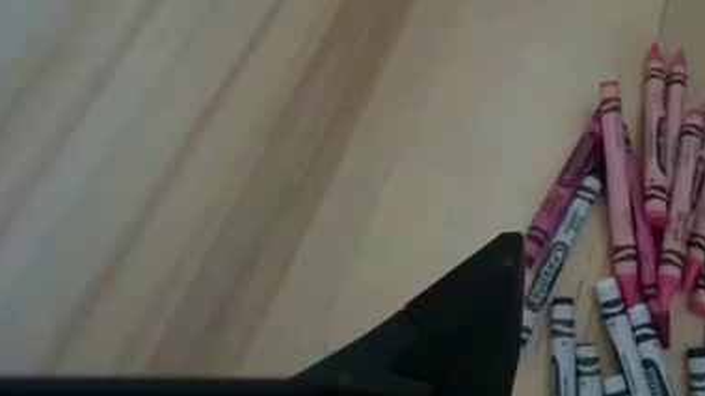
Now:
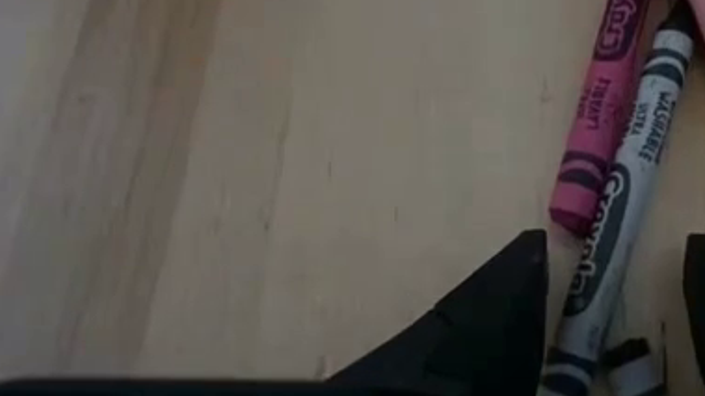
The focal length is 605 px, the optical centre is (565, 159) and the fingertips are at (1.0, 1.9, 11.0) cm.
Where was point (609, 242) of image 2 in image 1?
[553, 280]
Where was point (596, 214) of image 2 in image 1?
[544, 264]
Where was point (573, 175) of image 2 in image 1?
[534, 238]
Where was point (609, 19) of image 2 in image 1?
[569, 166]
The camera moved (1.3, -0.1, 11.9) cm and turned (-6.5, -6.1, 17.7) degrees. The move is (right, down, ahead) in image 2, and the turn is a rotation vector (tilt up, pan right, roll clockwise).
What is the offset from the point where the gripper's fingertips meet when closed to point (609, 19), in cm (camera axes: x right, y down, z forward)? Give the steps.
Same point in image 1: (569, 166)
Lens distortion: small
Without the rotation = (569, 166) rotated by (6.5, 6.1, -17.7) degrees = (624, 86)
Shift in y = 86 - 19 = 67 px
Pixels from centre = 86 - 159 = -73 px
Depth = (focal length · move down - pixels from centre · move ahead) / shift = (605 · (-0.1) - (-73) · 11.9) / 67 = (-60.5 - (-868.7)) / 67 = 808.2 / 67 = 12.1 cm
Right of the camera = (x - centre x) · depth / focal length = (609 - 565) · 12.1 / 605 = 0.9 cm
Down from the camera = (y - centre y) · depth / focal length = (19 - 159) · 12.1 / 605 = -2.8 cm
Offset = (right, down, depth) - fingertips = (0.9, -2.8, 12.1) - (1.0, 1.9, 11.0) = (-0.1, -4.7, 1.1) cm
Would closing now pinch that exact spot? no
